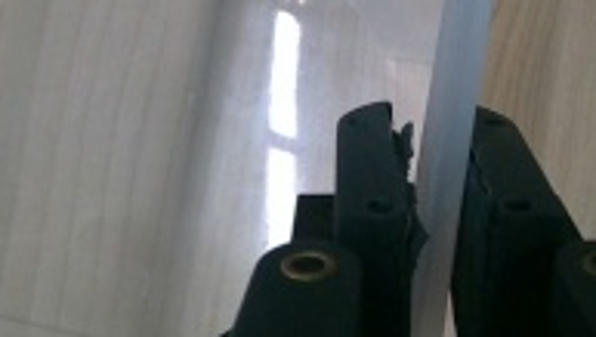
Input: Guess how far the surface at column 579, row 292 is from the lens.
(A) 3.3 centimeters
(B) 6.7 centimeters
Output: (B)
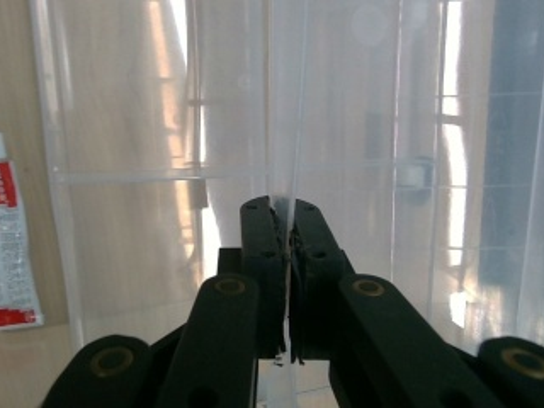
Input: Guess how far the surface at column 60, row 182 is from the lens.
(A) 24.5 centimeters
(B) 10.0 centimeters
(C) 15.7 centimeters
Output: (A)
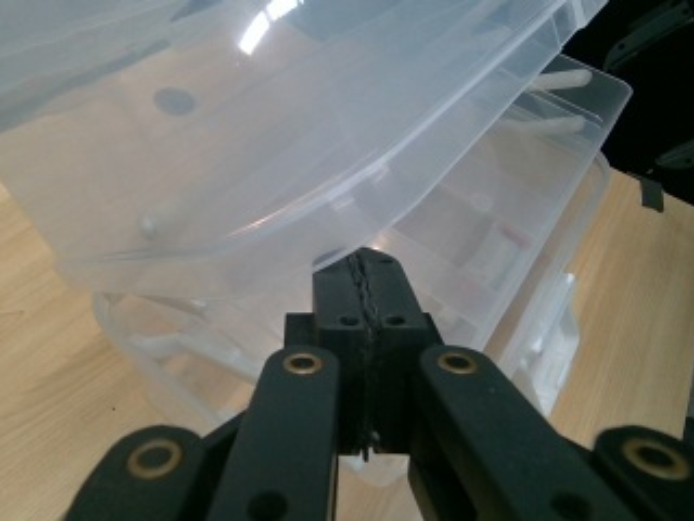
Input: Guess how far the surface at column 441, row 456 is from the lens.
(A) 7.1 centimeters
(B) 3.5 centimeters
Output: (A)
